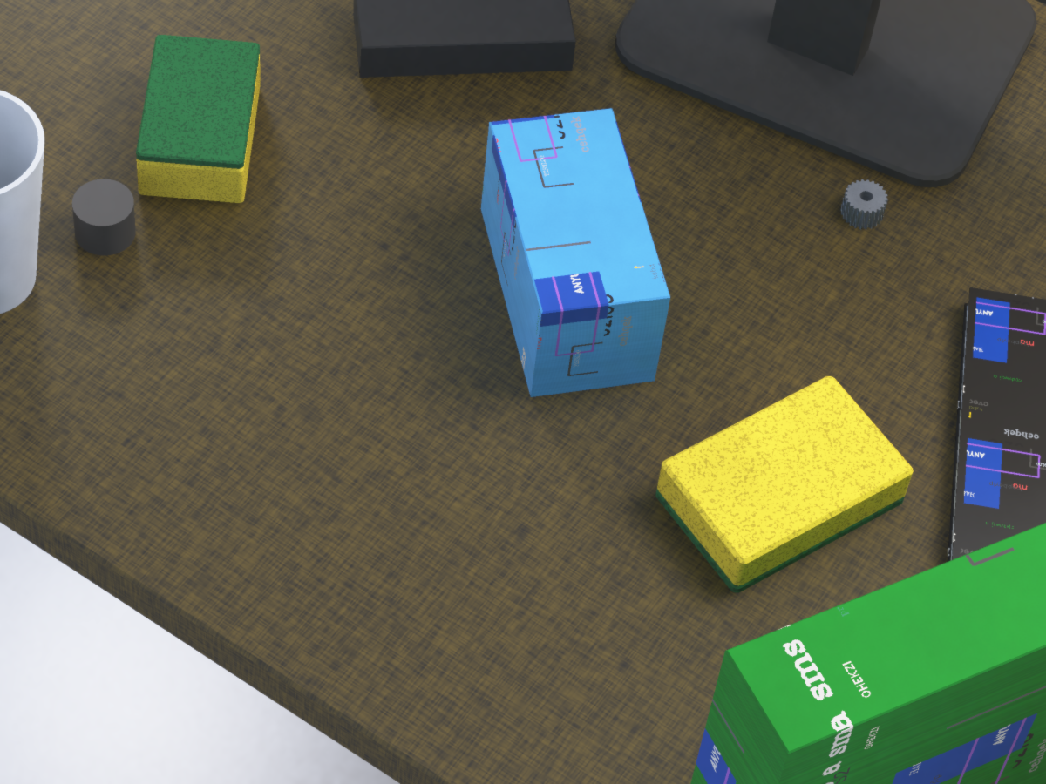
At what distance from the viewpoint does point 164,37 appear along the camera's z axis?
5.144ft

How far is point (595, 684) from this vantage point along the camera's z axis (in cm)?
138.3

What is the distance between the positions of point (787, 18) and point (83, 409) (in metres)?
0.47

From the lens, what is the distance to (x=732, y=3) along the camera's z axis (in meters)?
1.65

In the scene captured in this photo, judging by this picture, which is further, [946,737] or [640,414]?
[640,414]

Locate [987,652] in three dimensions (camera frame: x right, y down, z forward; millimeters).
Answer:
(200, 112, 1195)

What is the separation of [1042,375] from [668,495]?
224mm

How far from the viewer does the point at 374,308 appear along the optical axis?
1.51 meters

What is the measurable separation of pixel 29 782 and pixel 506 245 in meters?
0.83

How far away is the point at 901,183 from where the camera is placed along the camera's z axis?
159.3 cm

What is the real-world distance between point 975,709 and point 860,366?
1.089 feet

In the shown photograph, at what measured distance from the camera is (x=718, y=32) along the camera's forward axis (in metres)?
1.64

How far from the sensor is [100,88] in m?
1.59

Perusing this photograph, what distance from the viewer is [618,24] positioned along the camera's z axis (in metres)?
1.65

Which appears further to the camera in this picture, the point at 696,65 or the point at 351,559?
the point at 696,65

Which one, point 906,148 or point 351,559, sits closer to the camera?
point 351,559

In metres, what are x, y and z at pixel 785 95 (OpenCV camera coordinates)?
(0.153, -0.173, 1.613)
